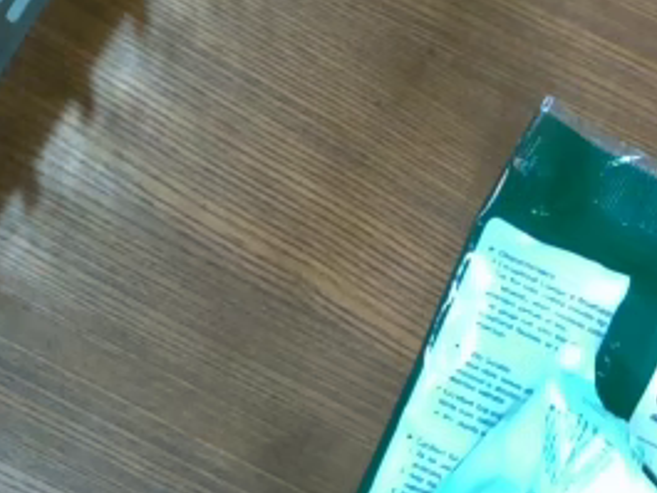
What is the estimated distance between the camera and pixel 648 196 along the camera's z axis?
0.937ft

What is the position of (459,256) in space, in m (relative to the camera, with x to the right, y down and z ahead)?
(0.046, 0.003, 0.287)

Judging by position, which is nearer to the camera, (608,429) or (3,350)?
(608,429)

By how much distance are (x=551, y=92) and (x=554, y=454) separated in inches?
4.98

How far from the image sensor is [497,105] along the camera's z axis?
0.950 feet

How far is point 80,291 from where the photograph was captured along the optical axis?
0.28m

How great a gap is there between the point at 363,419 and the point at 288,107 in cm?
11.1

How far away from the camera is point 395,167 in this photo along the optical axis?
0.938ft

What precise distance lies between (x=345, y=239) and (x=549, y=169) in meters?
0.07

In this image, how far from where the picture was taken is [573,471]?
0.24m

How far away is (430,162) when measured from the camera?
28.7cm

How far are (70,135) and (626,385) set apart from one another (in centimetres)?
20.8

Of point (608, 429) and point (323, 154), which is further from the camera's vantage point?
point (323, 154)

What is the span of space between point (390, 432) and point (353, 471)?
0.02 meters

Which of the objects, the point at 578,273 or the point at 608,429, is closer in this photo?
the point at 608,429

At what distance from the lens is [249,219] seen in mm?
282

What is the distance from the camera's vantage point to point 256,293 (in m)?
0.28

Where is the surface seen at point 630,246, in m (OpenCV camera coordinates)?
(0.104, -0.001, 0.282)

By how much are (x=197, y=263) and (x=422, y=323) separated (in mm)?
81

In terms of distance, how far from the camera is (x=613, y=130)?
0.29 metres

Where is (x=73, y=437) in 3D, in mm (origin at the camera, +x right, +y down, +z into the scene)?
(-87, 64, 277)
